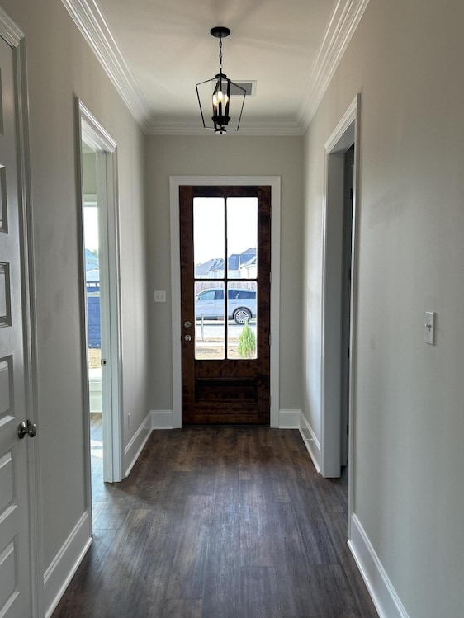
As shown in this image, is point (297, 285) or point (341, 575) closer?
point (341, 575)

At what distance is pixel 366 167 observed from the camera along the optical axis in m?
2.42

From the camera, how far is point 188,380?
188 inches

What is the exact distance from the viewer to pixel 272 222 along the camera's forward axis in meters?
4.67

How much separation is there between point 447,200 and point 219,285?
3332 millimetres

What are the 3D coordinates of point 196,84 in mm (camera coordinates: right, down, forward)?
(-251, -1613, 3590)

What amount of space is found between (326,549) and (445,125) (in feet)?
6.96

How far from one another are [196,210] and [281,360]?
1.63 meters

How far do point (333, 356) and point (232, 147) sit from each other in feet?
7.51

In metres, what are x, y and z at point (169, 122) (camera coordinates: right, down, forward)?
(-0.56, -1.68, 4.51)

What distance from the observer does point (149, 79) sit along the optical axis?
3590 mm

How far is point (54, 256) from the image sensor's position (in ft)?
7.39

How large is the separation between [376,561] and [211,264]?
310cm

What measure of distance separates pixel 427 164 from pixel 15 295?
1515 millimetres

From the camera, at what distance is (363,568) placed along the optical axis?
2331mm

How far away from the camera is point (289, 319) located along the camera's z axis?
4.71 m

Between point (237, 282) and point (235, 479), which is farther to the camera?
point (237, 282)

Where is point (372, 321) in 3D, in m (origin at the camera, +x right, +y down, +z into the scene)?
(0.65, 0.06, 2.28)

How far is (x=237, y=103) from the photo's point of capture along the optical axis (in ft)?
13.4

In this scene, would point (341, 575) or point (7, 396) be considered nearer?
point (7, 396)

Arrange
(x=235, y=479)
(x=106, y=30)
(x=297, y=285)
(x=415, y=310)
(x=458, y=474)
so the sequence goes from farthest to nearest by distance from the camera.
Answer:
(x=297, y=285) > (x=235, y=479) > (x=106, y=30) > (x=415, y=310) > (x=458, y=474)

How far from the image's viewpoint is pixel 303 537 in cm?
268

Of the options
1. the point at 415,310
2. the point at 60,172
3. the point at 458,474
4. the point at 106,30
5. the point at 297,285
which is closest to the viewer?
the point at 458,474
